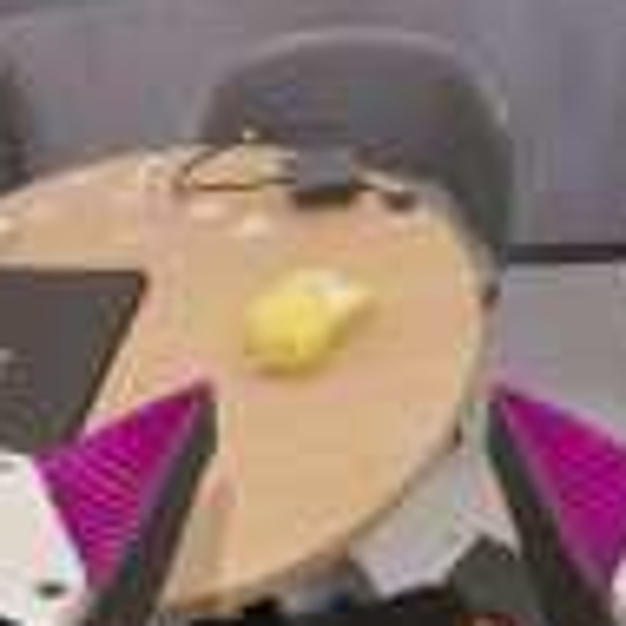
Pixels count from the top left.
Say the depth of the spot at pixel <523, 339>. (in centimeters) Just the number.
147.5

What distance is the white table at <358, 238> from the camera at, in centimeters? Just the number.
Not found

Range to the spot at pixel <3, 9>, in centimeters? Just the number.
139.8

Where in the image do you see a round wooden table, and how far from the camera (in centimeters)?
<405, 431>, 31.9 centimeters

